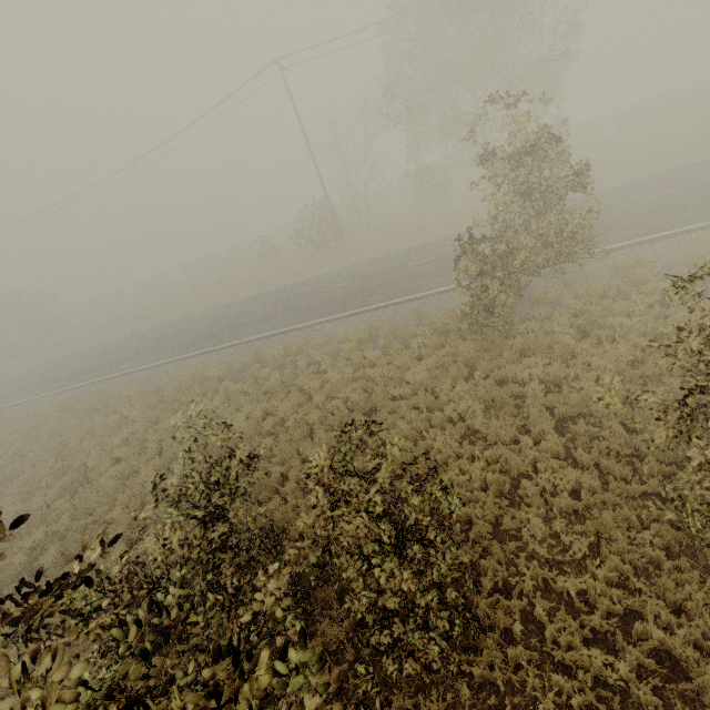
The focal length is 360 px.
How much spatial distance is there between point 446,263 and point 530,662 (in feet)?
49.1

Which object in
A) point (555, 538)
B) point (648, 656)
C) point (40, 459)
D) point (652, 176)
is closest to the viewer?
point (648, 656)

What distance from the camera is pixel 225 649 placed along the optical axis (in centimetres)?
191

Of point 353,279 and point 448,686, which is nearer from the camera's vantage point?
point 448,686

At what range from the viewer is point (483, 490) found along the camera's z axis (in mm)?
7523

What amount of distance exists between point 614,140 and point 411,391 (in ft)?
85.0

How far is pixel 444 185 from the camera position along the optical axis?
25.8 meters

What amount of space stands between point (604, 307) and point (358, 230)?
21683 mm

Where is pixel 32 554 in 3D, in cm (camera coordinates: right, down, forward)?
(-996, 616, 1098)

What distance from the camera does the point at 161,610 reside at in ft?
8.23

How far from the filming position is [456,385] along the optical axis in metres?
9.50

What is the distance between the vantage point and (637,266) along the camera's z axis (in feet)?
36.6

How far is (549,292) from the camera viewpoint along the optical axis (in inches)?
489

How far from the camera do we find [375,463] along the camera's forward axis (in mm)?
4816

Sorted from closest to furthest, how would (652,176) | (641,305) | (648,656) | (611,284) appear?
(648,656) < (641,305) < (611,284) < (652,176)

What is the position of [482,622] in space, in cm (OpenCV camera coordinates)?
(197, 415, 550)

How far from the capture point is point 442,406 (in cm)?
970

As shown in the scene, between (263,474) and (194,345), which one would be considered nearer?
(263,474)

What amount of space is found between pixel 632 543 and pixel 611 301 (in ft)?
25.8

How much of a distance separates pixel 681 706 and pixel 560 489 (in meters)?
3.10

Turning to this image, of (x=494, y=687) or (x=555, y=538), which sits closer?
(x=494, y=687)

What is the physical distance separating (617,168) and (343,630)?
25.6m

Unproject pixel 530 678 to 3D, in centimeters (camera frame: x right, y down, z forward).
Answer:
(240, 442, 485)
